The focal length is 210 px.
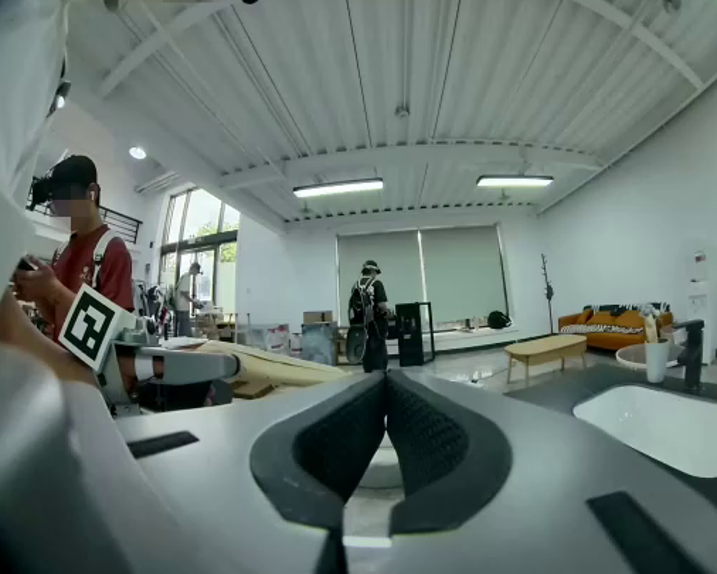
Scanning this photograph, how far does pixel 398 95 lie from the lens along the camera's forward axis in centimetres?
148.9

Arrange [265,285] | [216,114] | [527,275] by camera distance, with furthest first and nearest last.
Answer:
[265,285]
[527,275]
[216,114]

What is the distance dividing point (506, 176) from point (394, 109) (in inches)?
65.89

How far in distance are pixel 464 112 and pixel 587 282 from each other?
11.425ft

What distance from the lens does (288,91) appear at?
56.80 inches

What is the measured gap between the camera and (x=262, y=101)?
1.520 meters

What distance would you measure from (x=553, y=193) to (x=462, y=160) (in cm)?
255.9

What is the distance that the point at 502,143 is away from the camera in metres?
1.963

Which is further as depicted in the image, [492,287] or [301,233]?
[301,233]

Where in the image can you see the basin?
(665, 427)

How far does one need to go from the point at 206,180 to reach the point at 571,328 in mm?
5737

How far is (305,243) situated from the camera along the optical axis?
4.543 m

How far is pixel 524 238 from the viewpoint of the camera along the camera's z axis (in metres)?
3.662

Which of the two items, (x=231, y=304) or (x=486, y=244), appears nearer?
(x=486, y=244)

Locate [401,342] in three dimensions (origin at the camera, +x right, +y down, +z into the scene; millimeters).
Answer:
(708, 934, 3511)

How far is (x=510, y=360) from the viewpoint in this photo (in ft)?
6.720

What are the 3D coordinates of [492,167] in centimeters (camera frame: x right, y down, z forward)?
(192.9, -173.3, 248.3)

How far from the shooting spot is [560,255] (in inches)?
121.89
